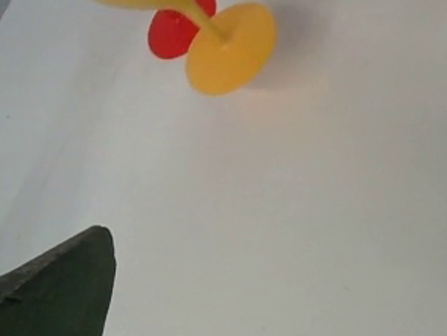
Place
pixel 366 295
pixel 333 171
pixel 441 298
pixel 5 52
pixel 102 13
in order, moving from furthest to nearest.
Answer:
pixel 5 52 > pixel 102 13 > pixel 333 171 > pixel 366 295 > pixel 441 298

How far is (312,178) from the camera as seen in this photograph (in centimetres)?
39.6

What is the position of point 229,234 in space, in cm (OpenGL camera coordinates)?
(0.6, -4.7, -41.7)

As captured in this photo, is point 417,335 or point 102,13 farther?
point 102,13

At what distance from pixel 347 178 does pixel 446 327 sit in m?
0.11

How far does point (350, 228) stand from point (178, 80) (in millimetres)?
217

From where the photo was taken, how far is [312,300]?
0.36m

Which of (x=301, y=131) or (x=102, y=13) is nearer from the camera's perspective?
(x=301, y=131)

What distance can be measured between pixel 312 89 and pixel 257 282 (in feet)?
0.47

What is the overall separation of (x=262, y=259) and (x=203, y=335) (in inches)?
2.51

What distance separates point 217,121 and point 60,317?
356 mm

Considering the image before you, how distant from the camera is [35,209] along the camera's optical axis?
1.809 feet

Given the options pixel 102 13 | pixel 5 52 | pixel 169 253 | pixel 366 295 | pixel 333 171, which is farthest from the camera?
pixel 5 52

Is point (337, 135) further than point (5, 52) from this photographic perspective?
No

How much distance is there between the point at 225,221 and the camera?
0.42 metres

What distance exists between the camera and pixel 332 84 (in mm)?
418

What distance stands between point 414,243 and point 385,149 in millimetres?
67

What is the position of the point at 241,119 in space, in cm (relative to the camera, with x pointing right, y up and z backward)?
(1.4, 3.7, -45.4)

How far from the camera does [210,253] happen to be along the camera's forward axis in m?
0.42

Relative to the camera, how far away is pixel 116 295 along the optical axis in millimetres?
455

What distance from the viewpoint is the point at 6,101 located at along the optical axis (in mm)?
654

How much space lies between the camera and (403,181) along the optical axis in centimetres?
35.7

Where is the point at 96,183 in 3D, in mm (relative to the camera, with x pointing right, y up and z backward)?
(-106, -13, -519)
